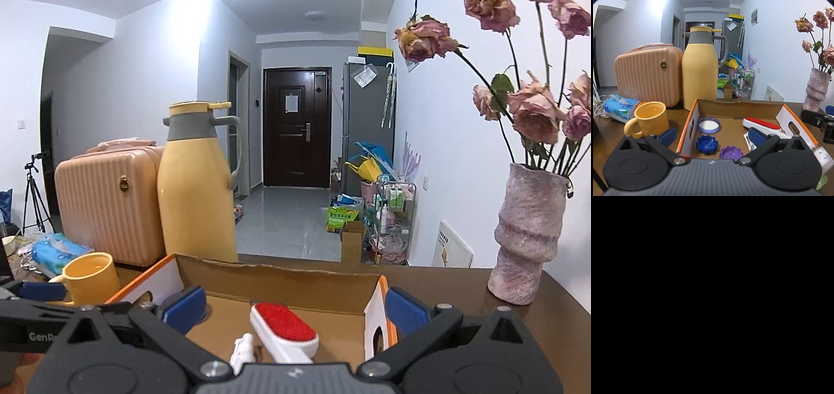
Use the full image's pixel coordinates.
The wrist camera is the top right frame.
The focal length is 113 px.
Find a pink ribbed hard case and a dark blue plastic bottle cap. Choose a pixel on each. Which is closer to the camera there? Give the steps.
Pink ribbed hard case: at (648, 75), depth ≈ 36.0 cm
Dark blue plastic bottle cap: at (706, 145), depth ≈ 26.6 cm
Depths: 26.6 < 36.0
Answer: dark blue plastic bottle cap
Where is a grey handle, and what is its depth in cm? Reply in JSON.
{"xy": [726, 48], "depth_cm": 38.5}
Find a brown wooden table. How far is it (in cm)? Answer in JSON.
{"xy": [677, 116], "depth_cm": 39.7}
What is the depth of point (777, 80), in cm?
117.6
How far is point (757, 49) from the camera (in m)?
1.76
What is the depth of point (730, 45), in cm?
265.3
